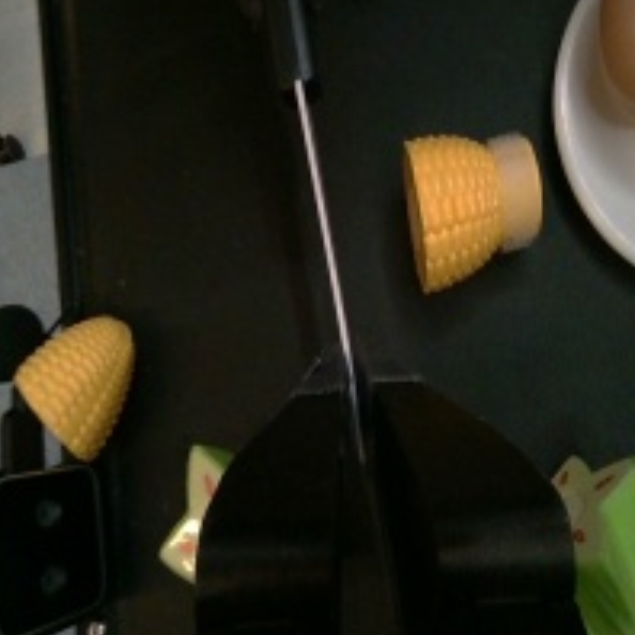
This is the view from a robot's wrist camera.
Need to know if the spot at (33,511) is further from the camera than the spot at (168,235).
No
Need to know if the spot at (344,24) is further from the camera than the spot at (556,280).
Yes
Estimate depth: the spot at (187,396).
Approx. 201 millimeters
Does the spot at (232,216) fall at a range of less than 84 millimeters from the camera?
No
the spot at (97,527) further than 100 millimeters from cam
Yes
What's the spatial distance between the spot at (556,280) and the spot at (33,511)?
Approx. 191 millimeters
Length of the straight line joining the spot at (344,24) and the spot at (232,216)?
Approx. 77 millimeters
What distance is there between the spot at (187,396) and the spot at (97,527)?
Approx. 49 millimeters
